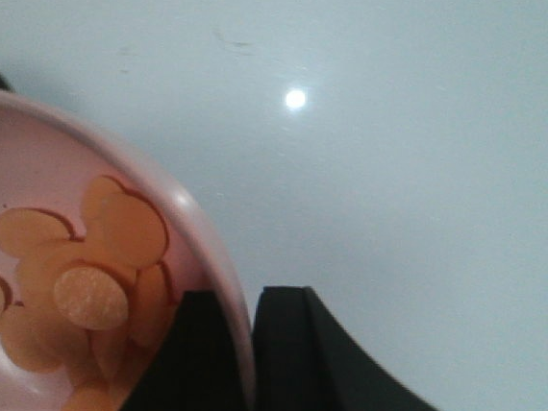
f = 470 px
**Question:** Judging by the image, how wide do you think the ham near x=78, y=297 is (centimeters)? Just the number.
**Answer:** 2.1

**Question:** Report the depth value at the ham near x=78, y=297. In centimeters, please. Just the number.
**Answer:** 14.0

